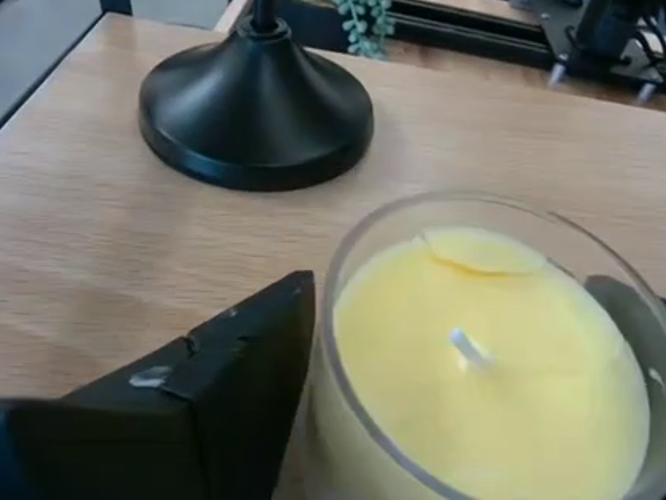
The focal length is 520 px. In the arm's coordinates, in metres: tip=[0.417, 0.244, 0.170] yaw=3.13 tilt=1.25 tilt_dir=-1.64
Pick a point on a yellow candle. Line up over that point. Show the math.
Yellow candle: pixel (489, 347)
Going straight down, the gripper lands at: (456, 306)
Gap right in the image: about 0.000 m
Gap up in the image: about -0.025 m
Image right, in the arm's axes = (cos(yaw), sin(yaw)) = (cos(3.13), sin(3.13)) = (-1.000, 0.012)
Image up, in the arm's axes = (-sin(yaw), cos(yaw)) = (-0.012, -1.000)
Move = gap right * image right + gap up * image up = 0.000 * (-1.000, 0.012) + (-0.025) * (-0.012, -1.000) = (0.000, 0.025) m
New position = tip + move = (0.417, 0.244) + (0.000, 0.025) = (0.417, 0.269) m
Distance to move = sqrt(0.000^2 + 0.025^2) = 0.025 m
Lined up before moving (within 0.02 m)? 0.025 >= 0.02, so no
